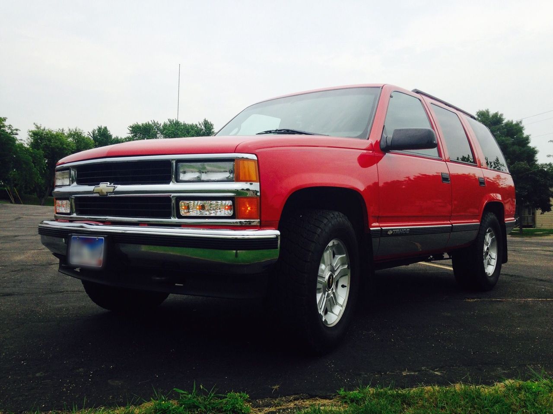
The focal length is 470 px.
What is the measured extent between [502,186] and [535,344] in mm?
2826

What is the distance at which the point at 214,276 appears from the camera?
2.54 m

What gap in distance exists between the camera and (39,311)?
381cm

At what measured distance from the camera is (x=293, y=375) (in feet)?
8.26

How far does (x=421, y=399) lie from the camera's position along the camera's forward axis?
86.1 inches

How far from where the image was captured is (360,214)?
130 inches

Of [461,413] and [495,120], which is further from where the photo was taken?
[495,120]

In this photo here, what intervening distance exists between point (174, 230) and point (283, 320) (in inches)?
30.7

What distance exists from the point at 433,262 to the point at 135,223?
20.3 ft

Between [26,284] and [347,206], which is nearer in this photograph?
[347,206]

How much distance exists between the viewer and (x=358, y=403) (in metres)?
2.15

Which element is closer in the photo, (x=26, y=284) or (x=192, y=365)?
(x=192, y=365)

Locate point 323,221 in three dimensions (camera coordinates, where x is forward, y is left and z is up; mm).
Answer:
(2770, -273, -87)

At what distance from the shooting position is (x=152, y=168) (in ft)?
8.83

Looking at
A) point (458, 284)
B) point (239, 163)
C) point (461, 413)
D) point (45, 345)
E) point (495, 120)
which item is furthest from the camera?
point (495, 120)

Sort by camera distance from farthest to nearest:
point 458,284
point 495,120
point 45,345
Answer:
point 495,120, point 458,284, point 45,345

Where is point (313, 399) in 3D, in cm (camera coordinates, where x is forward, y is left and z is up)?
(221, -17, -90)

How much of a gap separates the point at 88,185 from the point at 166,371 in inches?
50.8

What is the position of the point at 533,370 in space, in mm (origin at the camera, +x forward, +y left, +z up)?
(2643, -1431, -912)

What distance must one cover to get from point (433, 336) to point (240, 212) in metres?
1.78

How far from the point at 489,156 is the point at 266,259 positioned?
4104 mm

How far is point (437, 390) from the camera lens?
90.0 inches

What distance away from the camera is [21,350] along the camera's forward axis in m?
2.84
